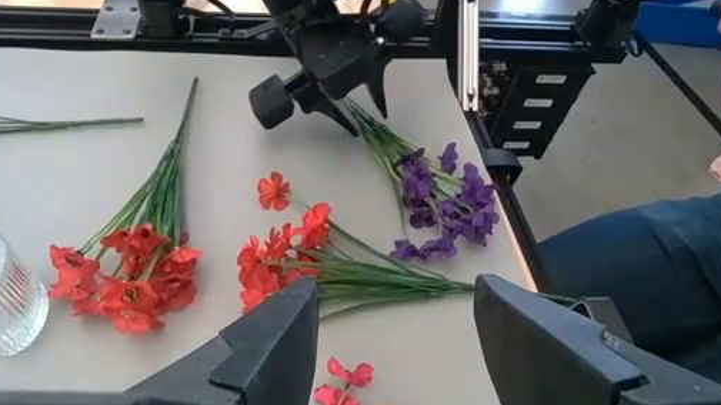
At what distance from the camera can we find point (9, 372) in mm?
317

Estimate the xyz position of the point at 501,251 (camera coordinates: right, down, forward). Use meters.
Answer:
(0.135, 0.047, 0.441)

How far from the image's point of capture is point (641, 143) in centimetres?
203.9

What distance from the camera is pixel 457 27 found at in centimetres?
60.8

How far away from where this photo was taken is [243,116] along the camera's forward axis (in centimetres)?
52.2

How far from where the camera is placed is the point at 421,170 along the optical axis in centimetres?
45.8

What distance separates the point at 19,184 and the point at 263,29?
0.34 m

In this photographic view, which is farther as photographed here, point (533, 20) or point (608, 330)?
point (533, 20)

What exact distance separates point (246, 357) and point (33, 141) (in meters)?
0.51

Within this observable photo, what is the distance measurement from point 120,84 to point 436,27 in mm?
400

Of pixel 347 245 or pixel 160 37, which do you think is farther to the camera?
pixel 160 37

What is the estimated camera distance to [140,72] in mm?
544

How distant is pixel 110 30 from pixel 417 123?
1.284ft

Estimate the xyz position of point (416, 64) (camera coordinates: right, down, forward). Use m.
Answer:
(0.075, -0.185, 0.633)

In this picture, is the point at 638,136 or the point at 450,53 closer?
the point at 450,53

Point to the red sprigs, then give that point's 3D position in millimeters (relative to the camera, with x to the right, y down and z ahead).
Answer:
[129,270], at (-175, 51, 345)

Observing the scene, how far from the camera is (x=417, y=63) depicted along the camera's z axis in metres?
0.64

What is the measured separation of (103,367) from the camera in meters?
0.33
